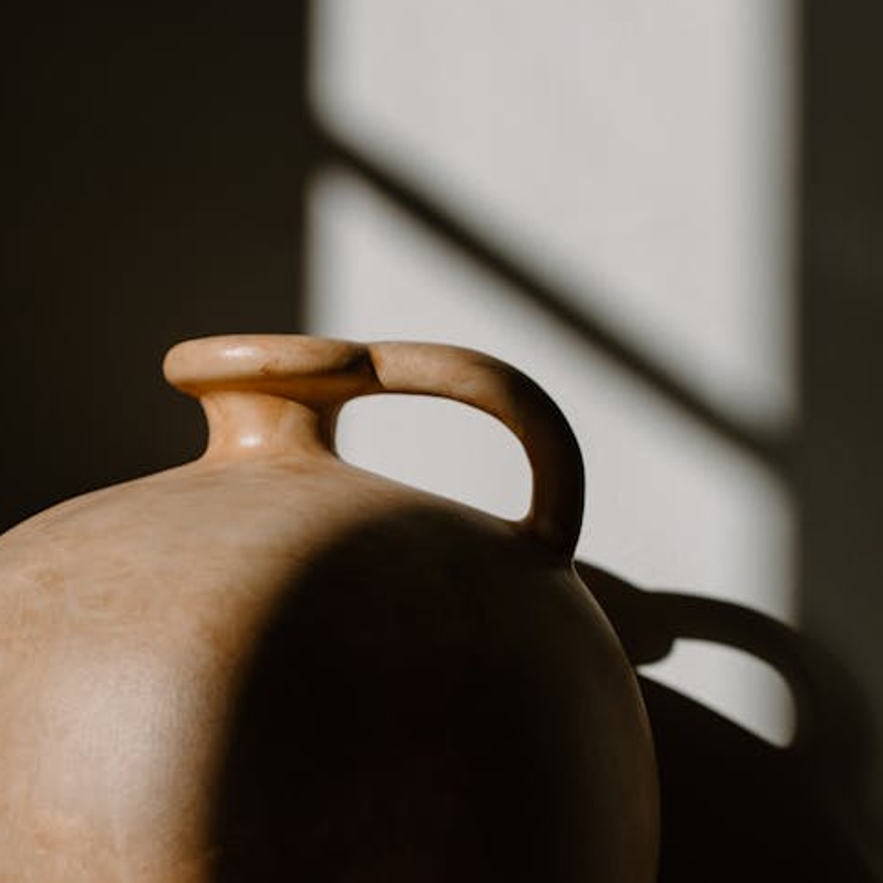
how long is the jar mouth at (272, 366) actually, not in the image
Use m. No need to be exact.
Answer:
Around 0.08 meters, longest side.
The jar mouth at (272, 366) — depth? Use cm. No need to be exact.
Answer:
Around 105 centimeters.
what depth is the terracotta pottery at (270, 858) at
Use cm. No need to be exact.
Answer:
Around 95 centimeters.
